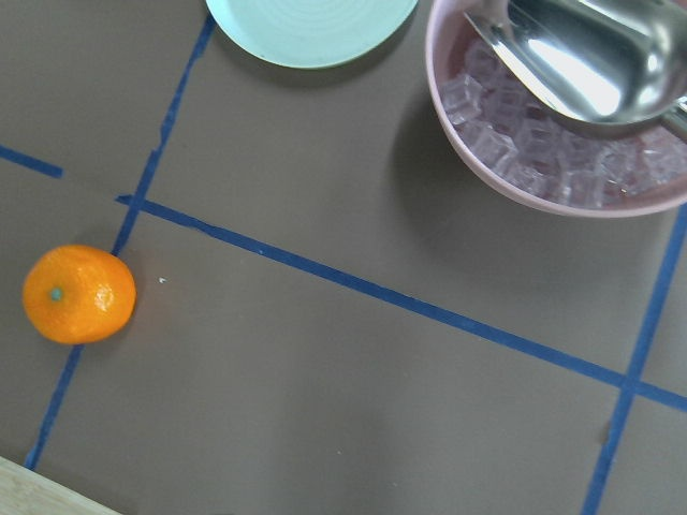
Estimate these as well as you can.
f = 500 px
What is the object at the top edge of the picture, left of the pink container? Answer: A pale green plate or dish
How much distance separates the camera from the point at 128,37, in inches? Answer: around 16.8 in
How far does the camera sit from the point at 181,307, in inches? Answer: around 15.6 in
Depth to the point at 176,176, please. Report lengths in inches. Answer: around 16.1 in
i need the depth for the orange @ 81,295
Report lengths in inches. Answer: around 14.1 in
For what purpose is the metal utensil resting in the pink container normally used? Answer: It is normally used for scooping up and transferring loose items such as ice.
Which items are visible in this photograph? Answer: Orange fruit, pale plate, pink container, clear ice-like cubes, metal scoop, blue lines
